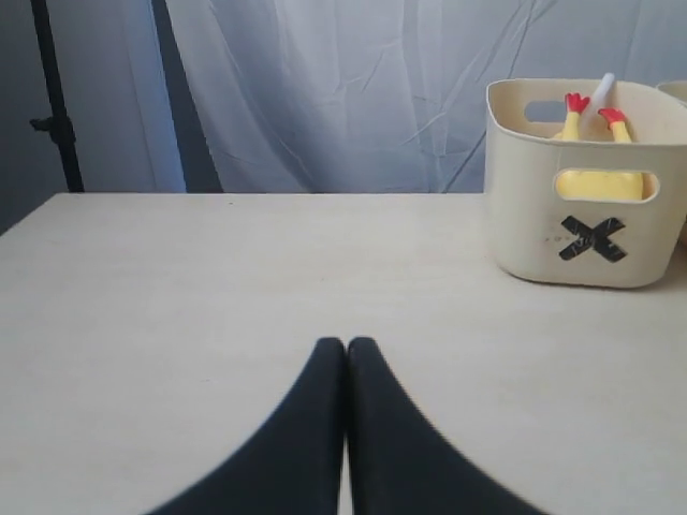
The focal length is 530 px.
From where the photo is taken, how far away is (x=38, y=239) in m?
0.599

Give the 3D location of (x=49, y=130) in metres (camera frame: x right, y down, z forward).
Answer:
(-0.426, -0.150, 0.779)

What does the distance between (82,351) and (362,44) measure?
22.00 inches

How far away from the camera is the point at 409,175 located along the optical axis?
2.840ft

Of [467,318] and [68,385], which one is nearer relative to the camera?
[68,385]

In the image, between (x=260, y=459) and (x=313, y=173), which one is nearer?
(x=260, y=459)

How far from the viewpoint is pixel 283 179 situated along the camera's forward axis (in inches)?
37.51

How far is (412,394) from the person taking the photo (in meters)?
0.379

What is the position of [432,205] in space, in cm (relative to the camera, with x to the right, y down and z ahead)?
(11.2, -3.5, 66.0)

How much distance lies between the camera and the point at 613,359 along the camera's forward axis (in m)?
0.405

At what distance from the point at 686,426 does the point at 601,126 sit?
1.220ft

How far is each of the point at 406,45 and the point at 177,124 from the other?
0.425 m

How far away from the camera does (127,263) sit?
0.549 m

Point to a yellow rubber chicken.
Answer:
(596, 186)

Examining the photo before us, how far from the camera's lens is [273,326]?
45.0 cm

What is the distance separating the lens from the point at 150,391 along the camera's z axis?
0.388 metres

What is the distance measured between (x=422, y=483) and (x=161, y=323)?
42.9 cm

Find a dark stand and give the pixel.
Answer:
(54, 97)
